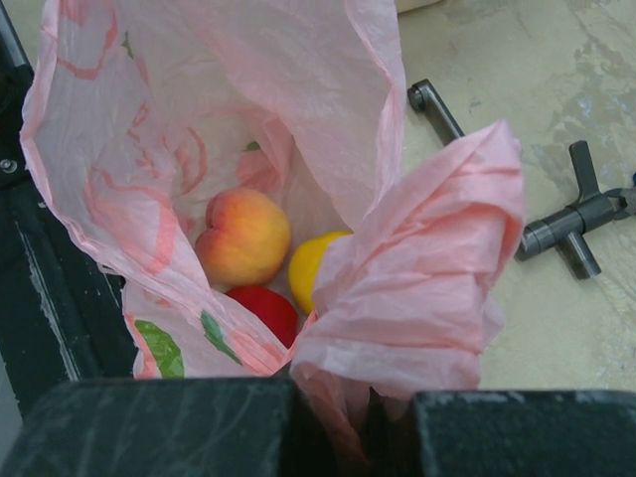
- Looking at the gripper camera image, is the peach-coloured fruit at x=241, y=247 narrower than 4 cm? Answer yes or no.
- No
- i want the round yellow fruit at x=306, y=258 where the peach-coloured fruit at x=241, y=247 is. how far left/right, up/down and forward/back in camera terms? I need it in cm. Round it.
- 5 cm to the left, then 1 cm up, then 1 cm back
